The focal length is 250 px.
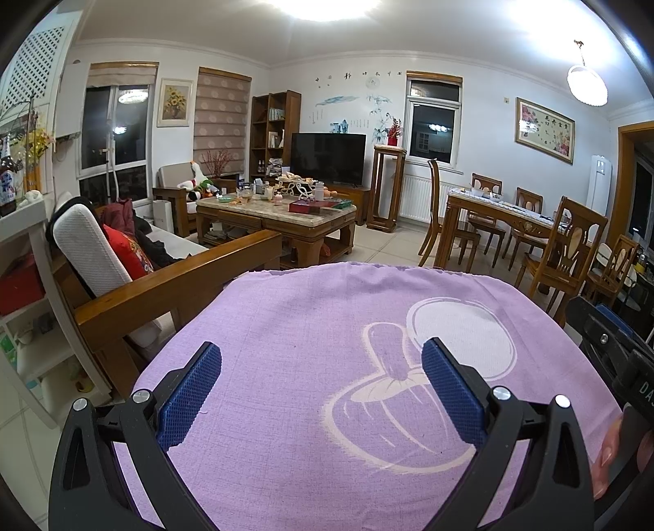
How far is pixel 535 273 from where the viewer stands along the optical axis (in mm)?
1316

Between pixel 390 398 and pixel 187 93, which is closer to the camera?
pixel 390 398

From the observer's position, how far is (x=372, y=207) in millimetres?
3236

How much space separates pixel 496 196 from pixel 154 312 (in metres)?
2.209

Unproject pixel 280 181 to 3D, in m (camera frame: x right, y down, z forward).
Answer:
(-0.393, -0.881, 2.278)

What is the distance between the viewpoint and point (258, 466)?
0.474 ft

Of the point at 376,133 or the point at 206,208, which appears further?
the point at 376,133

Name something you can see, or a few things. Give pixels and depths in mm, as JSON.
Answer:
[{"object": "TV", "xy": [327, 157], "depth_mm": 3357}, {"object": "cluttered wooden coffee table", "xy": [282, 217], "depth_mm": 1739}, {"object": "dining table", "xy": [503, 217], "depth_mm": 1447}, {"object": "wooden sofa", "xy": [164, 282], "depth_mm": 682}, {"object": "purple cloth", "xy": [327, 319], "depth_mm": 313}, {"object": "red cushion", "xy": [129, 253], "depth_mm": 727}]

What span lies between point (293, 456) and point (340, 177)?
139.32 inches

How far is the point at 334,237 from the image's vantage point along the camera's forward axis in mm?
2455

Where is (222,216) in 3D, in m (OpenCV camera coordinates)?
(-0.869, -0.495, 2.045)

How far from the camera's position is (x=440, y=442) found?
0.534ft

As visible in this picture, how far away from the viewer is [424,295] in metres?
0.363

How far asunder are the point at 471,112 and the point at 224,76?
372.8cm

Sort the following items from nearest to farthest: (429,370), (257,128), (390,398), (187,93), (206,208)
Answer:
1. (429,370)
2. (390,398)
3. (206,208)
4. (187,93)
5. (257,128)

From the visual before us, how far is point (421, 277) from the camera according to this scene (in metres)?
0.395

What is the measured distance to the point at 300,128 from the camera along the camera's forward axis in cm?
371.8

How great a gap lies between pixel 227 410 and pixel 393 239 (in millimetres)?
2934
